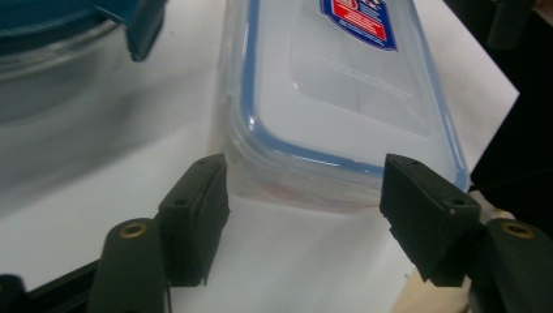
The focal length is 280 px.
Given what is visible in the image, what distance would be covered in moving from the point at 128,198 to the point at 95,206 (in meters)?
0.01

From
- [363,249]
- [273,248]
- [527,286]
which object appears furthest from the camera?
[363,249]

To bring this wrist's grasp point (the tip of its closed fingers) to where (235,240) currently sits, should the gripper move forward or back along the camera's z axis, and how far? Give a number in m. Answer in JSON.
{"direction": "forward", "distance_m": 0.028}

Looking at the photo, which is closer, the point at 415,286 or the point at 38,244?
the point at 38,244

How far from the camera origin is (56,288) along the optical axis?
5.7 centimetres

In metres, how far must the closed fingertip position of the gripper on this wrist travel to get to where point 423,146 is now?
0.07

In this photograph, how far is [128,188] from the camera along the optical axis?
128mm

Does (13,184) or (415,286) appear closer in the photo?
(13,184)

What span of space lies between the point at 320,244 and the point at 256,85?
0.335 ft

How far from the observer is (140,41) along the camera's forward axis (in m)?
0.10

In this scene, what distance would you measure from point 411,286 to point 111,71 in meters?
0.22

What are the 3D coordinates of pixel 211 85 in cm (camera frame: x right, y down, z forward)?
(-3.9, -4.3, 17.1)

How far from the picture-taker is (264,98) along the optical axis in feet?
0.35

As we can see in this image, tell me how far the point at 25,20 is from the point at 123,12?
2.5cm

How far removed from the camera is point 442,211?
68 mm

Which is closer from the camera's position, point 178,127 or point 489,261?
point 489,261

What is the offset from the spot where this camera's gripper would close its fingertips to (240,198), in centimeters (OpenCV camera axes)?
(-2.9, 1.5, 3.8)

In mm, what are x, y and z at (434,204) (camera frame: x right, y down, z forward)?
(40, 12, 70)

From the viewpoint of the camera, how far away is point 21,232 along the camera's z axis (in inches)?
4.13

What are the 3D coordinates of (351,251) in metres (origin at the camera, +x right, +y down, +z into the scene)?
(0.046, 0.058, 0.173)

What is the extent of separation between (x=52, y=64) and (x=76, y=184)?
0.187 ft

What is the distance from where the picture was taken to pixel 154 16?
4.12 inches

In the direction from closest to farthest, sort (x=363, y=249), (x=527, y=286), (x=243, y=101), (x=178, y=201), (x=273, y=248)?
(x=527, y=286), (x=178, y=201), (x=243, y=101), (x=273, y=248), (x=363, y=249)

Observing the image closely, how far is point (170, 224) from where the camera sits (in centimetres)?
6.8

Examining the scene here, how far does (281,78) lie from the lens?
11.4 centimetres

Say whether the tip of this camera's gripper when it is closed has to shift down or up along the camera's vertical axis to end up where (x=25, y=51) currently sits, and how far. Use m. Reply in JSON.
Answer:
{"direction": "up", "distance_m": 0.035}

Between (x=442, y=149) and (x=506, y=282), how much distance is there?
4.10 inches
